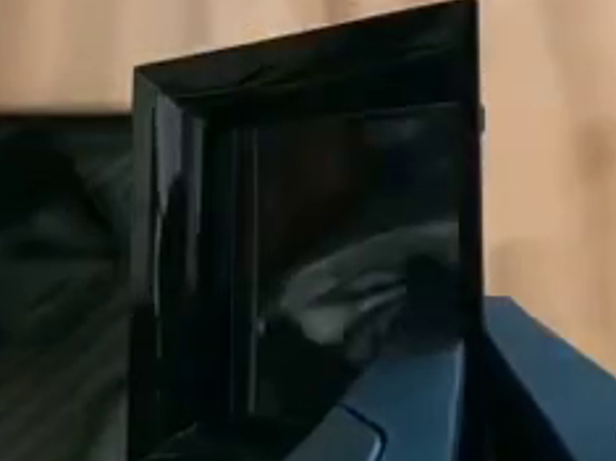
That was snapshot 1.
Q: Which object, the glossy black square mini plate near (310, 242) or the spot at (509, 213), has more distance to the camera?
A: the spot at (509, 213)
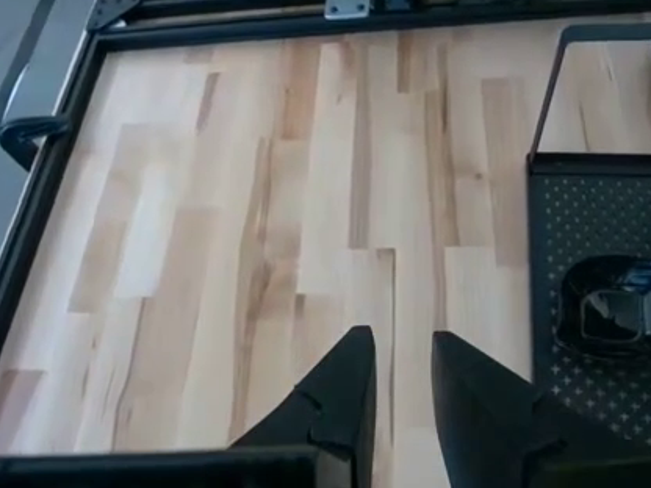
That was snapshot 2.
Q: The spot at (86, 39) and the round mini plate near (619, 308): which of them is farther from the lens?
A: the spot at (86, 39)
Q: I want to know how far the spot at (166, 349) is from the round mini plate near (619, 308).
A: about 37.2 centimeters
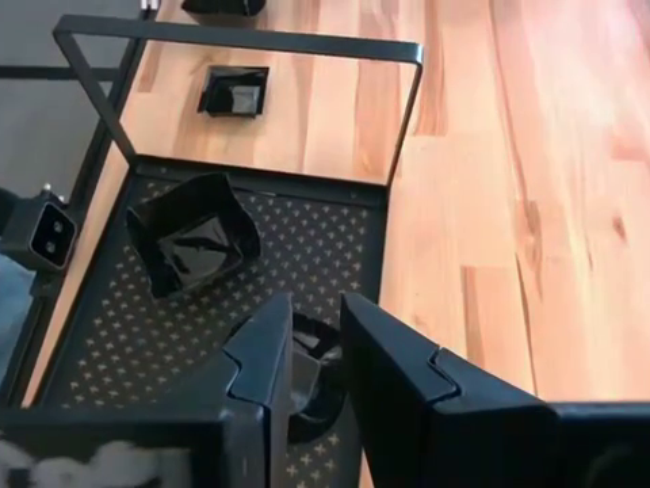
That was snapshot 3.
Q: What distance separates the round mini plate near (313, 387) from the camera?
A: about 29.8 centimeters
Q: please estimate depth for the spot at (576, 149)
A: about 41.0 centimeters
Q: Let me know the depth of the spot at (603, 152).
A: about 40.9 centimeters
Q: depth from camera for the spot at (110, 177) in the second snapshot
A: about 55.3 centimeters
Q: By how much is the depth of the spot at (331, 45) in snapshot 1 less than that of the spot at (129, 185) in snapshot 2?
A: 41.5 centimeters
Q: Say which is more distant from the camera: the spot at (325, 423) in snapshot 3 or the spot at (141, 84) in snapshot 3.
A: the spot at (141, 84) in snapshot 3
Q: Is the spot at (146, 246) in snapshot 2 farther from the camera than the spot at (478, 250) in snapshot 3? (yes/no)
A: yes
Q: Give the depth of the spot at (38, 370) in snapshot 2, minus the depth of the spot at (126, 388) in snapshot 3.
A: 15.8 centimeters
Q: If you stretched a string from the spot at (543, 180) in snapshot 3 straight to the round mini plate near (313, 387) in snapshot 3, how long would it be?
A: about 26.4 centimeters
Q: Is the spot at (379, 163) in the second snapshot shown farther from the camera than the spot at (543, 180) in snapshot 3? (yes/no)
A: yes
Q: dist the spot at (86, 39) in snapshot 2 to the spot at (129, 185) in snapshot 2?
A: about 22.4 centimeters
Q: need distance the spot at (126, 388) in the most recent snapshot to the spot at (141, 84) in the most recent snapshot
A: about 30.7 centimeters
